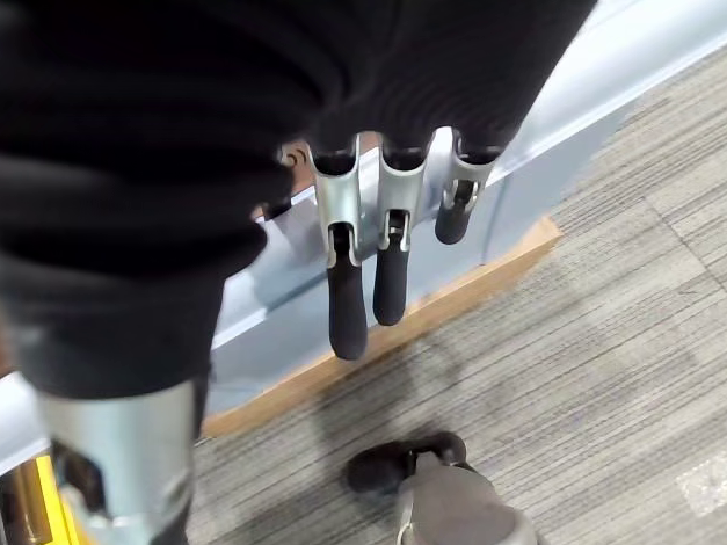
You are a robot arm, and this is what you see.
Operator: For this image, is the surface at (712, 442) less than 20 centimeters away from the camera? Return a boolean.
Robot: false
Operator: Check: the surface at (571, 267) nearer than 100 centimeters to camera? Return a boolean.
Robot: true
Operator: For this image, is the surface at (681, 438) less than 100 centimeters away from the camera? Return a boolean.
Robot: true
